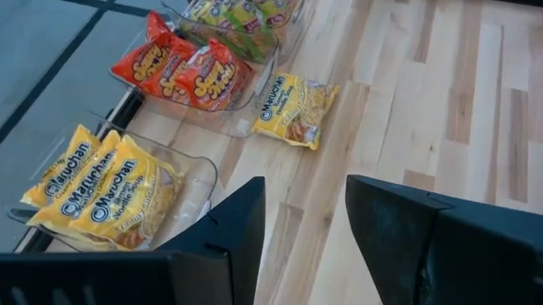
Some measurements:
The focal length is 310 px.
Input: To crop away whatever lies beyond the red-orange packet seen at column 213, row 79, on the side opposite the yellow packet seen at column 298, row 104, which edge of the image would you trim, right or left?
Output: left
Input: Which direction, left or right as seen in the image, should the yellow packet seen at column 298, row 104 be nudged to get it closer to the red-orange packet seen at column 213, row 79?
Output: left
